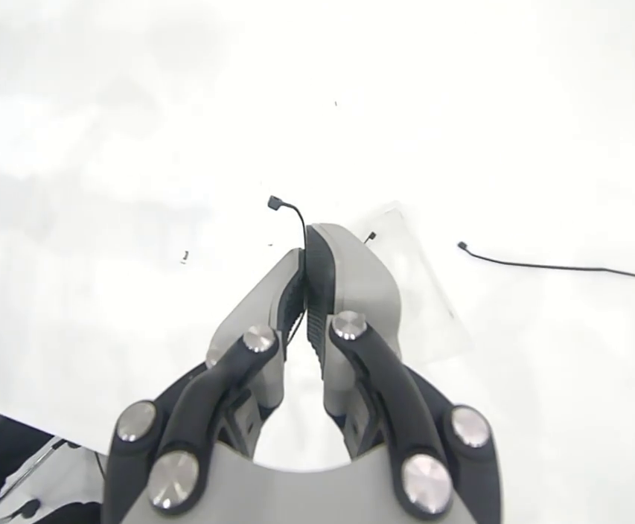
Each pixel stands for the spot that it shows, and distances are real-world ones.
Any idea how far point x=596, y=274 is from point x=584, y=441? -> Approximately 105 mm.
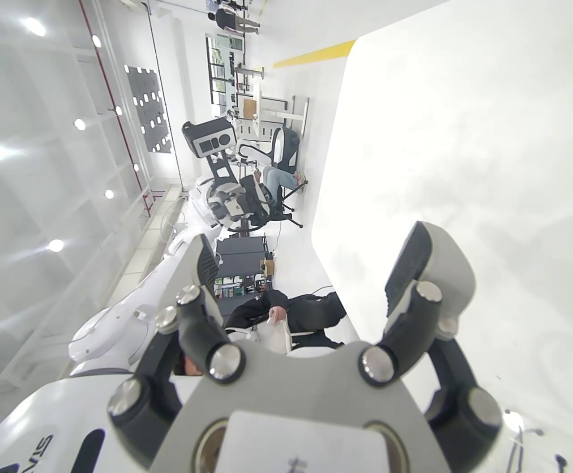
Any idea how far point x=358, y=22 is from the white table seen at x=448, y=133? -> Approximately 1943 mm.
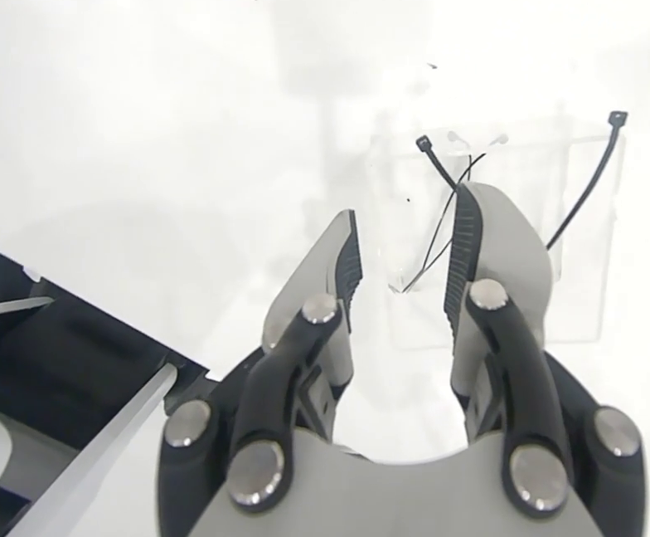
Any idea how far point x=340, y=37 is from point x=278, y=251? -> Approximately 113 mm.
